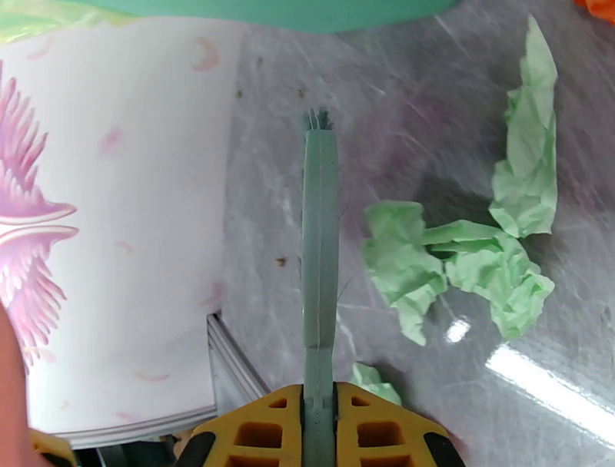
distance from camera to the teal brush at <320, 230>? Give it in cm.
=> About 8.3 centimeters
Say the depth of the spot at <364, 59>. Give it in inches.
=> About 8.3 inches
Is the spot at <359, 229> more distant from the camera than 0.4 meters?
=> No
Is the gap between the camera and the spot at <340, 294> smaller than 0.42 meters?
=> Yes
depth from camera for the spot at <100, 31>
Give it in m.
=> About 0.304 meters
